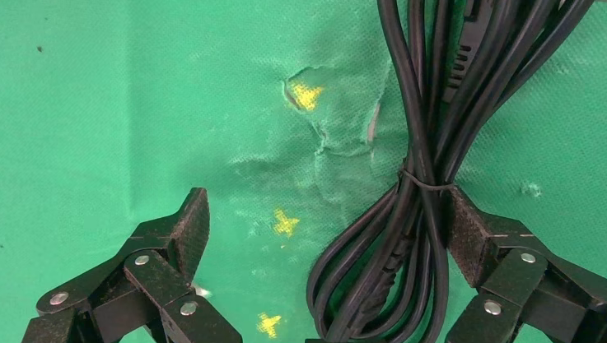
nearer of the spot at pixel (441, 57) and the spot at pixel (57, 327) - The spot at pixel (57, 327)
viewer distance to the spot at pixel (511, 269) - 97 mm
the spot at pixel (522, 201) z distance from camera - 145 mm
sensor-to-spot at pixel (363, 300) distance - 151 mm
the spot at pixel (403, 299) depth estimate - 154 mm
the spot at pixel (165, 24) observed depth - 143 mm
